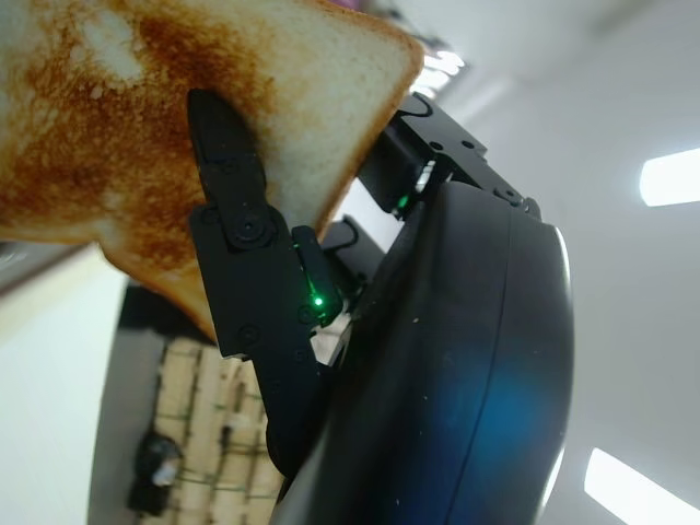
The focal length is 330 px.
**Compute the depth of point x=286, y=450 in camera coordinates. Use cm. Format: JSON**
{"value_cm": 6.6}

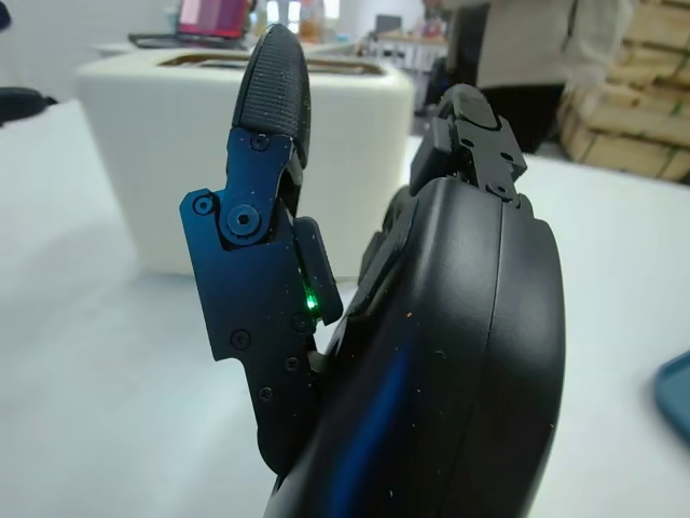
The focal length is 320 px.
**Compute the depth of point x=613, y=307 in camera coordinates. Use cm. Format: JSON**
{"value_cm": 25.1}

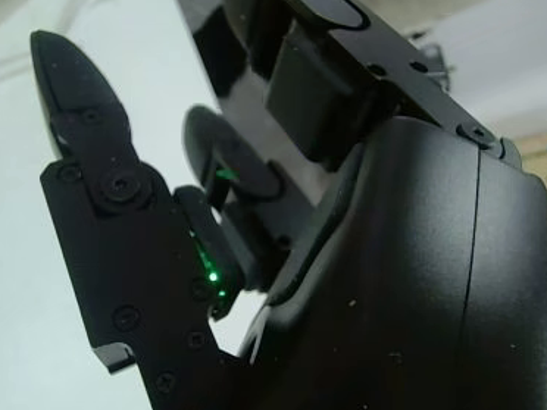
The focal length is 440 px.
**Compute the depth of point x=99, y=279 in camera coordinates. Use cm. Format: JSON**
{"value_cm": 7.0}

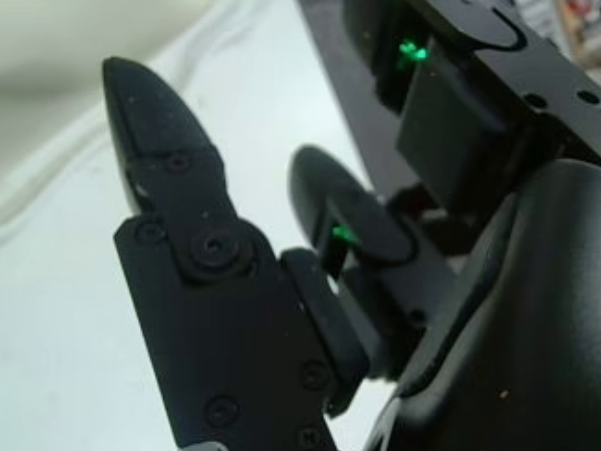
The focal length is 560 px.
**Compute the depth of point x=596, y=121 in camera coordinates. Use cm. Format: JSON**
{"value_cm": 8.8}

